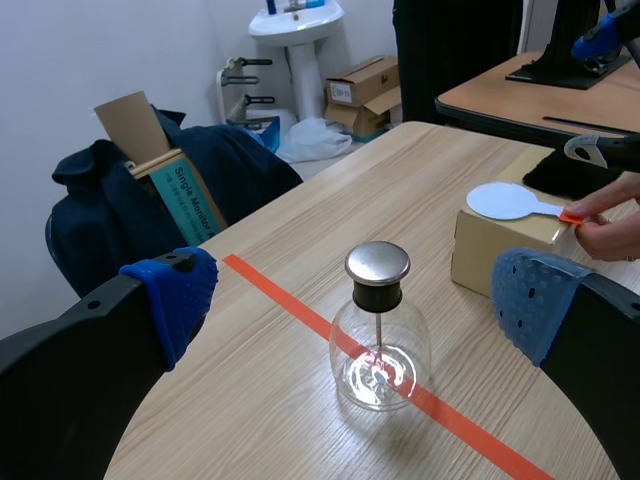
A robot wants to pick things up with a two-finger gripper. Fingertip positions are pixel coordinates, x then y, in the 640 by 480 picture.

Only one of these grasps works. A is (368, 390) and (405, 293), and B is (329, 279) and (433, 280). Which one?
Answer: B

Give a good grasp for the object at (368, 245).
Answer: [[335, 291], [424, 286]]

